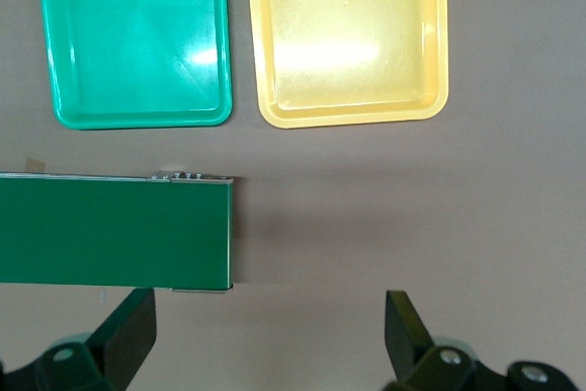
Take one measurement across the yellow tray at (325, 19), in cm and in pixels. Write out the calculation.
Actual size: about 26.4 cm
Endpoints: (252, 21), (446, 16)
Apparent size = sqrt((446 - 252)^2 + (21 - 16)^2) = 194 px
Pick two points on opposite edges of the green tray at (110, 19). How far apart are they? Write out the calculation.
Actual size: about 25.1 cm
Endpoints: (45, 22), (226, 14)
Apparent size = sqrt((226 - 45)^2 + (22 - 14)^2) = 181 px
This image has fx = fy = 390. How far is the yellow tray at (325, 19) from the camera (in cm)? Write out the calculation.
Depth = focal length * actual size / apparent size = 390 * 26.4 / 194 = 53.1 cm
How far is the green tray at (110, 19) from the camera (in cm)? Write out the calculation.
Depth = focal length * actual size / apparent size = 390 * 25.1 / 181 = 54.1 cm
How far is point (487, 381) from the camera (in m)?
0.10
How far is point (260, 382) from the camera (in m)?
0.63
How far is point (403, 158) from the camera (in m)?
0.58
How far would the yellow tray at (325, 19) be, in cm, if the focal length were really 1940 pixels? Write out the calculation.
Depth = focal length * actual size / apparent size = 1940 * 26.4 / 194 = 264.0 cm
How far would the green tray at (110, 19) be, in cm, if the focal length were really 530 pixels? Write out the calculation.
Depth = focal length * actual size / apparent size = 530 * 25.1 / 181 = 73.5 cm
